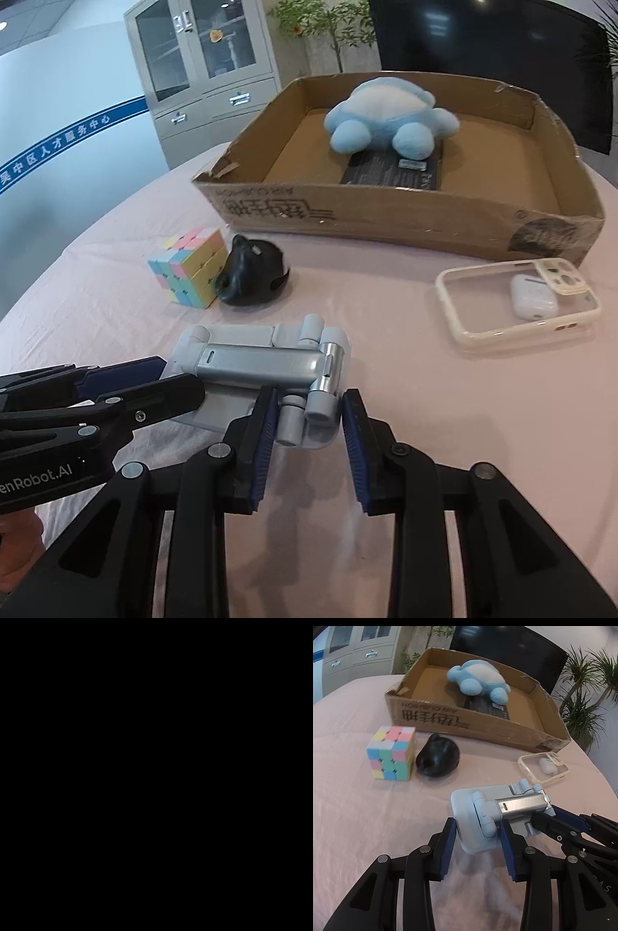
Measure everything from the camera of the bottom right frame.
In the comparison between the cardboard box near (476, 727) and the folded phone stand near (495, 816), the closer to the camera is the folded phone stand.
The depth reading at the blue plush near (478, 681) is 10.5 in.
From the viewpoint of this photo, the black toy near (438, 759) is 7.0 in away.
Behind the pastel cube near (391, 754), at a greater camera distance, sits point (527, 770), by 4.5 in.
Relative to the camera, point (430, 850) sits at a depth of 3.0 in.
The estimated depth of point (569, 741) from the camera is 11.3 in.
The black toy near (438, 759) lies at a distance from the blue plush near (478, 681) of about 8.6 in.
